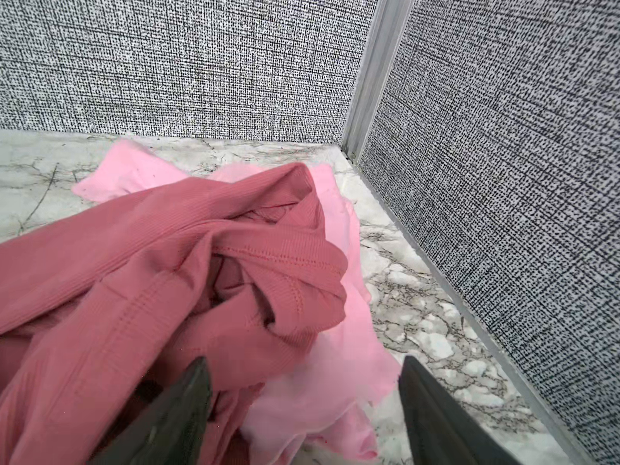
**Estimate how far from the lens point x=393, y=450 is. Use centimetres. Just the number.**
17

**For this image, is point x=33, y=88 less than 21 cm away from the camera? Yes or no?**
no

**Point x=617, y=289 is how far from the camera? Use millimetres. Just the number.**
212

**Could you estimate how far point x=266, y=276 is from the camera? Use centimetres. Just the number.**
14

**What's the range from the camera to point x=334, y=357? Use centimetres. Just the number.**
16

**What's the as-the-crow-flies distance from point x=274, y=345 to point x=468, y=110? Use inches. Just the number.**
13

